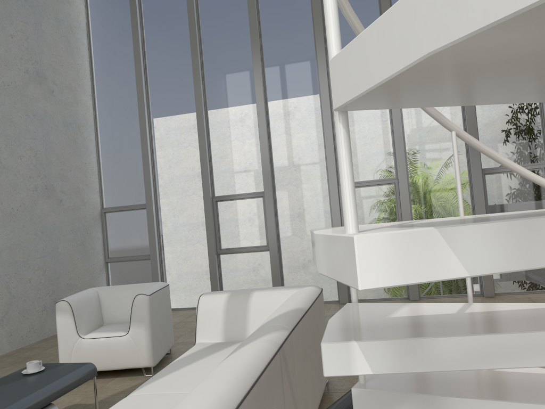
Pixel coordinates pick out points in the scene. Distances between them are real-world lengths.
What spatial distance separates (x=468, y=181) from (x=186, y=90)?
4.17m

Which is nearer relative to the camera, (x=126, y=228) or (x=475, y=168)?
(x=475, y=168)

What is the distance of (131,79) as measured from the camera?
724cm

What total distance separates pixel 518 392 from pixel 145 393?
6.40ft

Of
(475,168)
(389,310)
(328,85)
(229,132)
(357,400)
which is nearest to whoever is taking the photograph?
(389,310)

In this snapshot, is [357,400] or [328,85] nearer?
[357,400]

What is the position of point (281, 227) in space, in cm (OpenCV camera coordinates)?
(13, 33, 668)

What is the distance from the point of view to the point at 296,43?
6.66m

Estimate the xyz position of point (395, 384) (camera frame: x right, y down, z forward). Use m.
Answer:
(0.30, 0.44, 1.14)

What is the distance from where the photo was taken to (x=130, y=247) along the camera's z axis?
23.7 feet

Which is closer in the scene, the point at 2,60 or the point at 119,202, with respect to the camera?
the point at 2,60

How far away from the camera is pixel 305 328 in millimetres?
2604

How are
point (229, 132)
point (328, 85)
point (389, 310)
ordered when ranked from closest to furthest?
point (389, 310) < point (328, 85) < point (229, 132)

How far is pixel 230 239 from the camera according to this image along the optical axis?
22.5 feet

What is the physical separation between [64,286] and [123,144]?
2.29 metres

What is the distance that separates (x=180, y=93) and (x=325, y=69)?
2203 mm

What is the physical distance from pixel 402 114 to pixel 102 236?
4762 millimetres

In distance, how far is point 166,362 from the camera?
171 inches

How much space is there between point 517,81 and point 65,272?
668 centimetres

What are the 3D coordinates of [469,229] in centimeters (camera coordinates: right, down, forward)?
(22, 3, 53)

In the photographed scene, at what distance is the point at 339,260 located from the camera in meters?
0.57

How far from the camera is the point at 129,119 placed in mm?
7238

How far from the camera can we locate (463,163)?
20.2 feet
